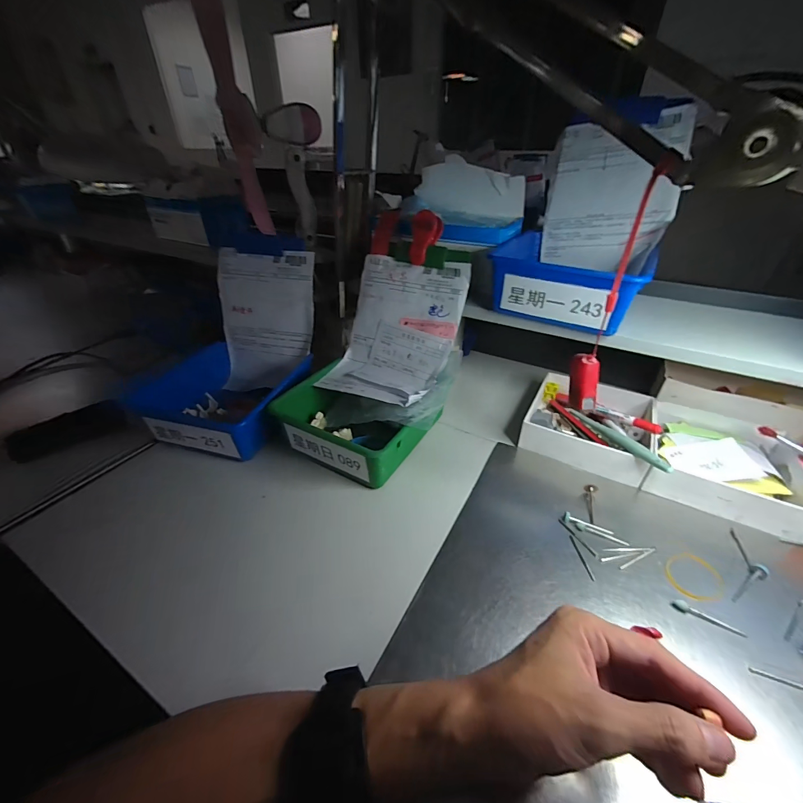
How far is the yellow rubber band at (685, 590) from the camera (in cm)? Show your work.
Endpoints: (667, 559), (720, 598)
True size ≈ 5.6 cm
Size in pixels = √((720 − 667)² + (598 − 559)²) = 66 px
Focal length ≈ 370 px
Depth = focal length × true size / size in pixels = 370 × 5.6 / 66 = 31.4 cm
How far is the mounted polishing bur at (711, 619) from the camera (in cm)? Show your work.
Endpoints: (671, 601), (745, 637)
True size ≈ 6.3 cm
Size in pixels = √((745 − 671)² + (637 − 601)²) = 82 px
Depth = focal length × true size / size in pixels = 370 × 6.3 / 82 = 28.4 cm
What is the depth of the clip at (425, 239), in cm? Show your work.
Endpoints: (427, 210), (422, 266)
True size ≈ 6.8 cm
Size in pixels = √((427 − 422)² + (266 − 210)²) = 56 px
Depth = focal length × true size / size in pixels = 370 × 6.8 / 56 = 44.9 cm
